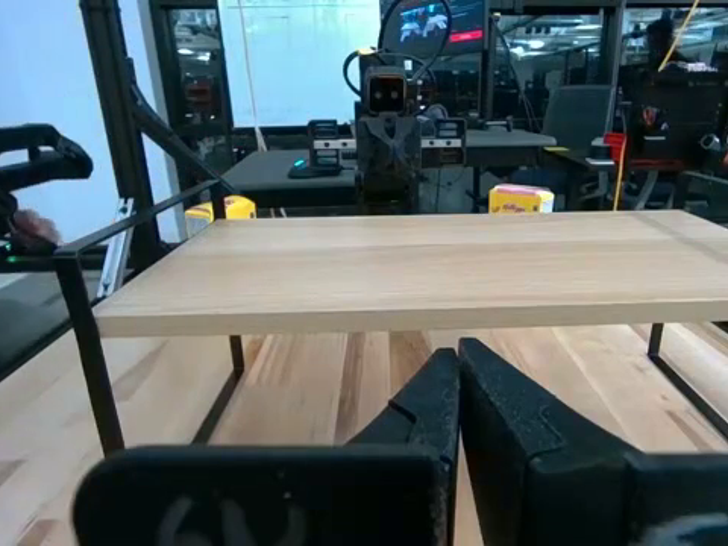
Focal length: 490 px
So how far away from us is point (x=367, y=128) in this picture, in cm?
52.6 cm
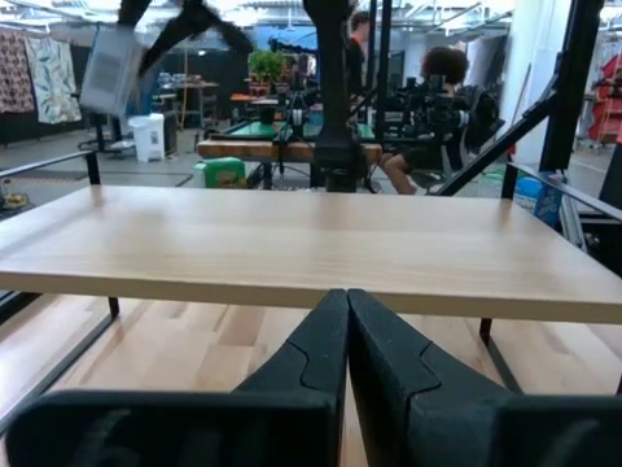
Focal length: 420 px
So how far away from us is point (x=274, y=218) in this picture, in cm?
32.9 cm
